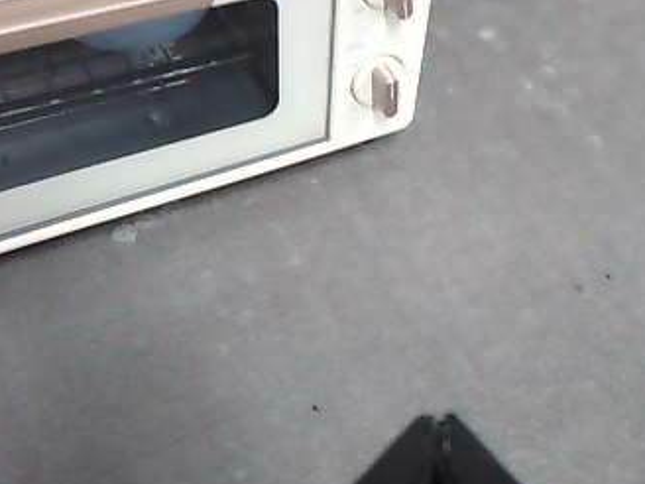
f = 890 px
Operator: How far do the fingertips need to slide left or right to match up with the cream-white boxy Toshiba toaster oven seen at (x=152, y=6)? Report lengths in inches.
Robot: 5.1 inches to the left
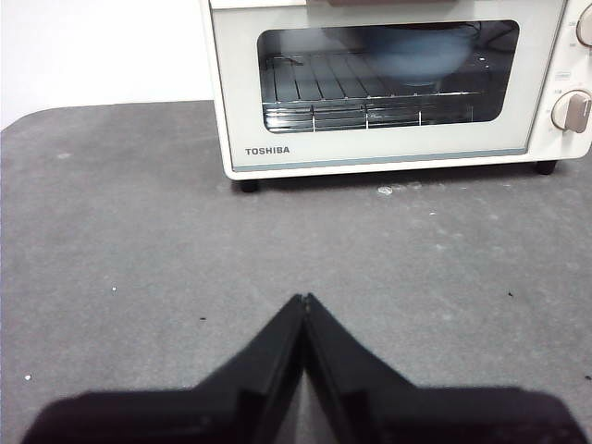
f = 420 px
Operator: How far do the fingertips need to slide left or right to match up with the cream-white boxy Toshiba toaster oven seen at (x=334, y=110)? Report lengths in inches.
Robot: 1.1 inches to the right
